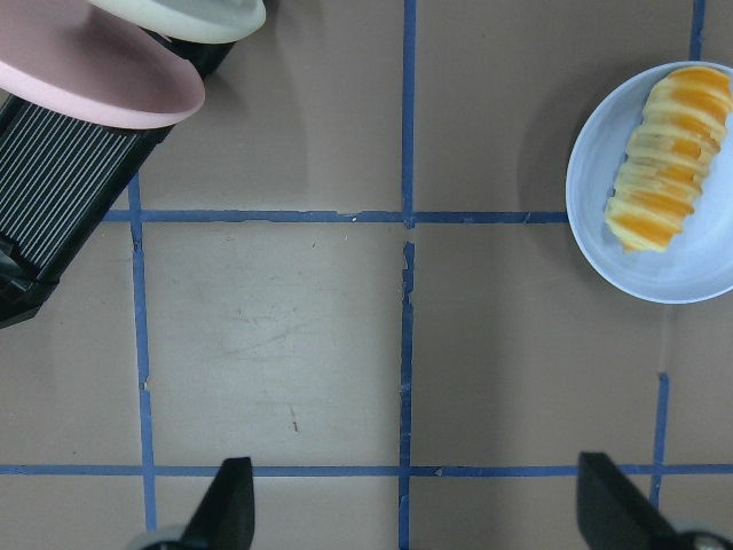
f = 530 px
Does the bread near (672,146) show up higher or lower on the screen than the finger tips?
In the image, the bread near (672,146) appears higher than the finger tips.
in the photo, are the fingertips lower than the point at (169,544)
No.
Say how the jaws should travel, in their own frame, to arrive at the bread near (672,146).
Travel 22.5 centimeters right, 13.1 centimeters up and 27.7 centimeters forward.
